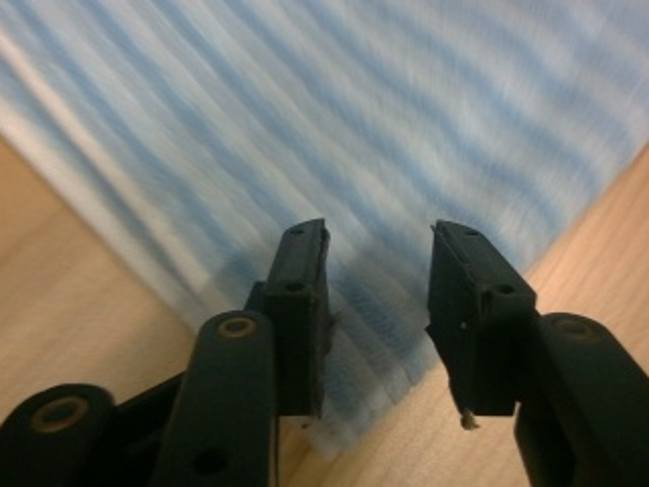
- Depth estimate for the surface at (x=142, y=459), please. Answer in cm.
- 6.5 centimetres
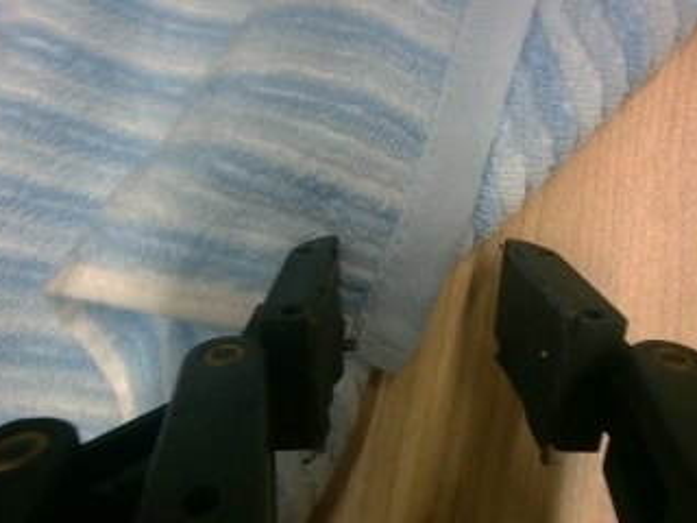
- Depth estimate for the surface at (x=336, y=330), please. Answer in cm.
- 9.0 centimetres
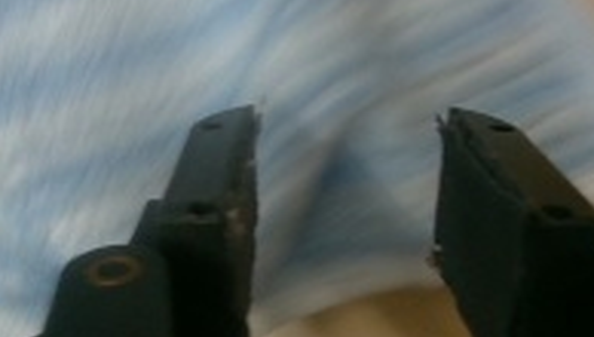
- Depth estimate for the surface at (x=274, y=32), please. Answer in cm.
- 14.7 centimetres
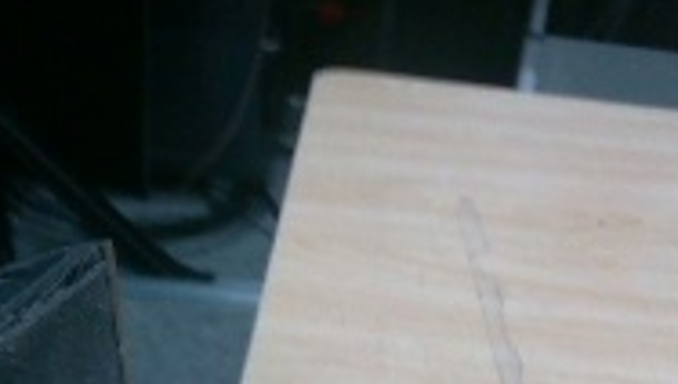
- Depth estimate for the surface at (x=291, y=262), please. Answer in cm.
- 28.2 centimetres
